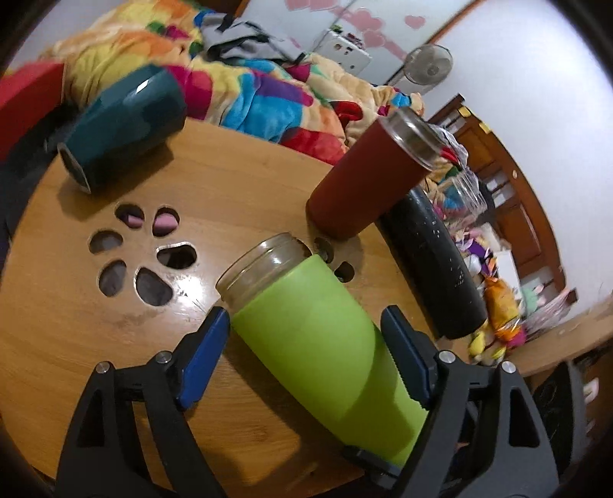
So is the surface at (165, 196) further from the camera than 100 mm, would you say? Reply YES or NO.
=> YES
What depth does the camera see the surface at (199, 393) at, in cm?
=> Depth: 7.0 cm.
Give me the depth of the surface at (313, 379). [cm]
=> Approximately 10.1 cm.
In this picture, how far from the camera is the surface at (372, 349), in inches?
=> Estimated at 4.1 in.
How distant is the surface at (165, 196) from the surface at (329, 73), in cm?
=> Roughly 94.8 cm.
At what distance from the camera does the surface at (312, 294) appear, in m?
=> About 0.108 m from the camera.
